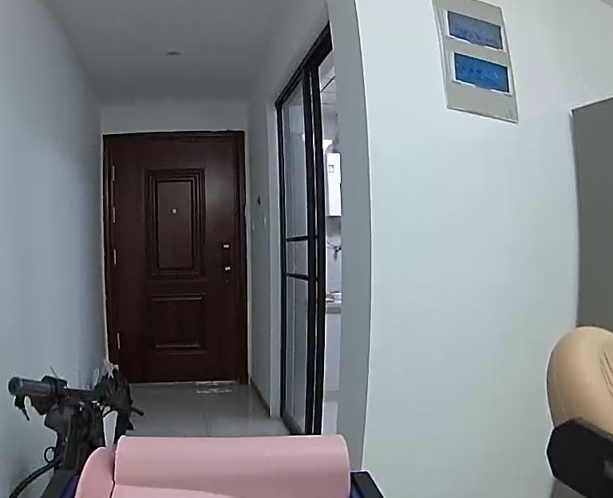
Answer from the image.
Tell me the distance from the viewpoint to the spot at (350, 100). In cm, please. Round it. About 171 centimeters.
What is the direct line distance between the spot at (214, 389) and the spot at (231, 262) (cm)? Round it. About 108 centimeters.
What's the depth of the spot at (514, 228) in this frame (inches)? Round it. About 67 inches.
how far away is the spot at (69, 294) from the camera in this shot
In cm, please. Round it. About 257 centimeters.
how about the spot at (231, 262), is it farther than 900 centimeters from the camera No.
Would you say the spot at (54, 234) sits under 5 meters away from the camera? Yes.
